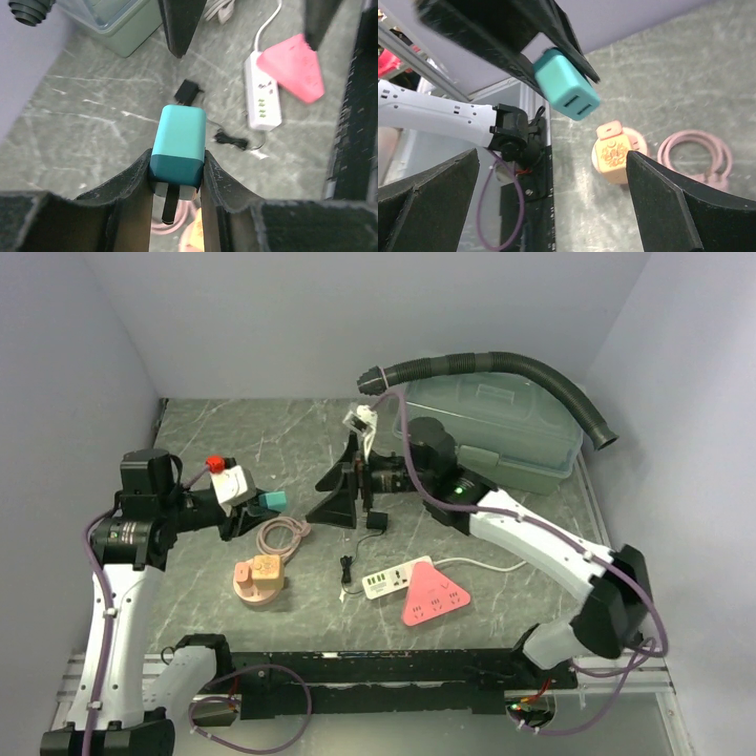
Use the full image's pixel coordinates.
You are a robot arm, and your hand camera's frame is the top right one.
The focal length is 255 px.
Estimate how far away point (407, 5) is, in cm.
59.8
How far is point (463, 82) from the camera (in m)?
0.79
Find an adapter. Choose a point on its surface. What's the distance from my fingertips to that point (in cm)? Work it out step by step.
Where the fingertips would meet: pixel (552, 156), depth ≈ 14.9 cm
Adapter: pixel (565, 91), depth ≈ 17.1 cm
Ahead = object depth − fingertip depth = 17.1 − 14.9 = 2.2 cm
Right of the fingertips ≈ 0.8 cm
Down from the fingertips ≈ -4.1 cm
Distance = √(ahead² + right² + down²) = √(2.2² + 0.8² + (-4.1)²) = 4.7 cm
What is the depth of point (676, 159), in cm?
43.4
